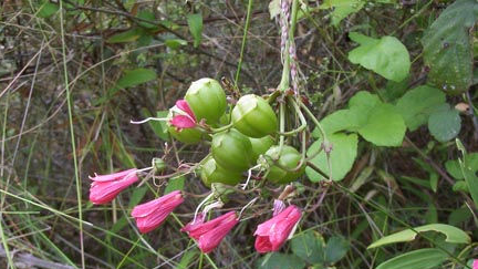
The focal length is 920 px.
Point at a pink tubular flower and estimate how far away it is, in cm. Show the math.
Pixel: (211, 230)
Opposite edges: (190, 237), (237, 219)
Apparent size = √((237 - 190)² + (237 - 219)²) = 50 px
Real size ≈ 2.3 cm
Distance from the camera = focal length · real size / apparent size = 920 · 2.3 / 50 = 42.3 cm
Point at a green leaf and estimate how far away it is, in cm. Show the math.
Pixel: (430, 227)
Opposite edges: (367, 247), (467, 234)
Apparent size = √((467 - 367)² + (247 - 234)²) = 101 px
Real size ≈ 5.5 cm
Distance from the camera = focal length · real size / apparent size = 920 · 5.5 / 101 = 50.1 cm
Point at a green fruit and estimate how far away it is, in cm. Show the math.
Pixel: (255, 116)
Opposite edges: (237, 103), (276, 131)
Apparent size = √((276 - 237)² + (131 - 103)²) = 48 px
Real size ≈ 1.9 cm
Distance from the camera = focal length · real size / apparent size = 920 · 1.9 / 48 = 36.4 cm
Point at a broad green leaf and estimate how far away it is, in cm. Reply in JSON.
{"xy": [401, 267], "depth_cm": 49.8}
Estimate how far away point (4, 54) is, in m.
0.66
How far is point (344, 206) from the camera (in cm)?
67.2
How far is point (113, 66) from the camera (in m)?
0.67
